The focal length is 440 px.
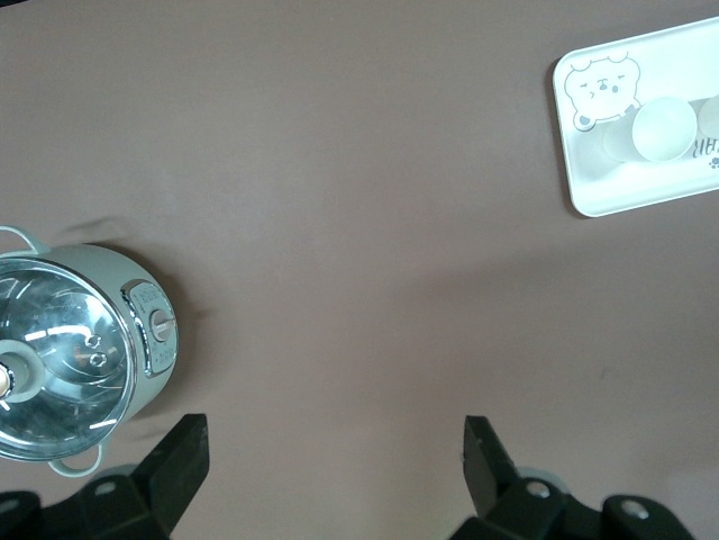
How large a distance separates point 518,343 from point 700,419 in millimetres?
308

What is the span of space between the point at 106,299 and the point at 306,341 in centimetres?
26.1

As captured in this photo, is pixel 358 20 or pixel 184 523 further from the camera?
pixel 184 523

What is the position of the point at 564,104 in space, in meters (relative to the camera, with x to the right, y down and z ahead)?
(0.272, -0.230, 0.583)

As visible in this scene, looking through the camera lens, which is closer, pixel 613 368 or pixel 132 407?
pixel 132 407

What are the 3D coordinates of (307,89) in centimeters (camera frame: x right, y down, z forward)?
(-7.5, -24.8, 58.1)

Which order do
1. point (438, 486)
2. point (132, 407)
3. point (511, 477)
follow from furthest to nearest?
point (438, 486), point (132, 407), point (511, 477)

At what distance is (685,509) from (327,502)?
0.557m

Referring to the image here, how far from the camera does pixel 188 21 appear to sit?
567 millimetres

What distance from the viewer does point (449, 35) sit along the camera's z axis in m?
0.573

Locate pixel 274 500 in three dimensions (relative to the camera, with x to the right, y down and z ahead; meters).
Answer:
(-0.136, 0.346, 0.666)

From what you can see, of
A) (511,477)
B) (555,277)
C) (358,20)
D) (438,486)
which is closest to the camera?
(511,477)

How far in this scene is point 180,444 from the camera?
0.130 m

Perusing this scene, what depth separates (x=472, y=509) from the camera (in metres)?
0.670

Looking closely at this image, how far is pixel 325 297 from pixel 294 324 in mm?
59

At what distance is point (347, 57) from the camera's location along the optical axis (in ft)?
1.888

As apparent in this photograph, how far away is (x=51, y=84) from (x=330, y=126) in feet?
1.236

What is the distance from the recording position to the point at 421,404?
0.645m

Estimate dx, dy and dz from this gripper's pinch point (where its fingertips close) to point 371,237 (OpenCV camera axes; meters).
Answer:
(0.022, -0.114, 0.445)

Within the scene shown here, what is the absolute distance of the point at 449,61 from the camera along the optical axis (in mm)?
577

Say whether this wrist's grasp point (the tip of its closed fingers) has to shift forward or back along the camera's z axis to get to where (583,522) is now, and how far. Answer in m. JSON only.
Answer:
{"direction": "back", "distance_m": 0.064}

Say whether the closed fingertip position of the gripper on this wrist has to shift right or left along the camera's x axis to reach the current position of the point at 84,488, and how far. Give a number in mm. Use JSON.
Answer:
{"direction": "left", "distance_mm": 58}

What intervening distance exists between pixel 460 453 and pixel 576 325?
258mm

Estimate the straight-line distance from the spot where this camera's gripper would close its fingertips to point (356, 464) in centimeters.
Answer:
54.2

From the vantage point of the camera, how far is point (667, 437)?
65.7 cm

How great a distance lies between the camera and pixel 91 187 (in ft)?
1.955
